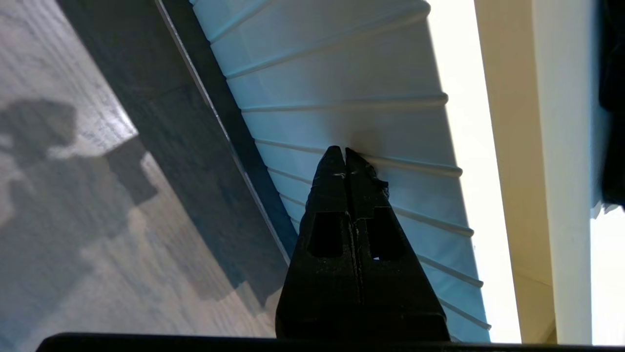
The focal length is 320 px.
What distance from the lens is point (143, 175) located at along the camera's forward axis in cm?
39.9

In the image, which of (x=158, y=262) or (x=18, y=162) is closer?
(x=18, y=162)

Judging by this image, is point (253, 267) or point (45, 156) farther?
point (253, 267)

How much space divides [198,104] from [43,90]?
0.16 m

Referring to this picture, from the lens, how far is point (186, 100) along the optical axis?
1.341ft

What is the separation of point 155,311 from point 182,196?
0.551ft

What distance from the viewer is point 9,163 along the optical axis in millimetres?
330

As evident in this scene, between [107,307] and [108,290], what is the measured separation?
0.02m

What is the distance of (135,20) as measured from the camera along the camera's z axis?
0.37m

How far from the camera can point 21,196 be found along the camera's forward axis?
34.1 centimetres

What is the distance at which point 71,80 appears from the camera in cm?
34.4

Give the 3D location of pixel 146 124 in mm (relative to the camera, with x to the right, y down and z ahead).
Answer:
(-211, -66, 390)

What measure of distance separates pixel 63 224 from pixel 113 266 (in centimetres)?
7.8

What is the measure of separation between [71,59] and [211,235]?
10.68 inches

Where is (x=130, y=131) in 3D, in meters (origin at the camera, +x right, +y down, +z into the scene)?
(-0.226, -0.056, 0.382)

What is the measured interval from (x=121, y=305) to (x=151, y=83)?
0.29m

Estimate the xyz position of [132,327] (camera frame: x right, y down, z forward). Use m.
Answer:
(-0.250, 0.205, 0.426)

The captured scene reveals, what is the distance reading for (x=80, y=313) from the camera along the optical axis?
392 mm

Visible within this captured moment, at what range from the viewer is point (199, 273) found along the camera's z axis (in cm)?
46.1

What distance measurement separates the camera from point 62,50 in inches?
13.26
